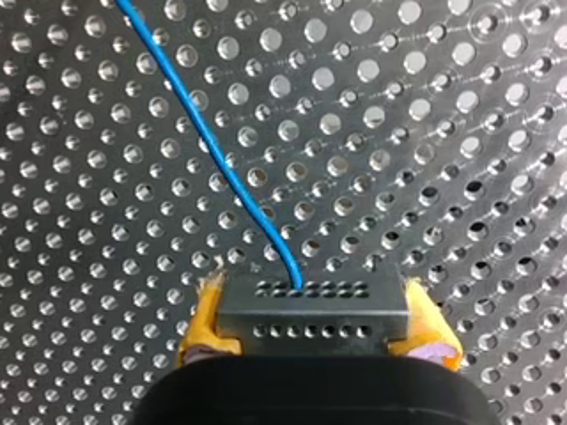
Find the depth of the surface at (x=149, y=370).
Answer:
The depth is 31.4 centimeters.
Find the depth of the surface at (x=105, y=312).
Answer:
The depth is 30.6 centimeters.
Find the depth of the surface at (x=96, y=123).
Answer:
The depth is 26.8 centimeters.
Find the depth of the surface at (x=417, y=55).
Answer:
The depth is 22.7 centimeters.
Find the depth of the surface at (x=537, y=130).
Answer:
The depth is 22.7 centimeters.
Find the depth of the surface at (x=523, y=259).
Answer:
The depth is 25.0 centimeters.
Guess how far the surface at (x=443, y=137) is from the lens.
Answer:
That's 23.6 centimeters.
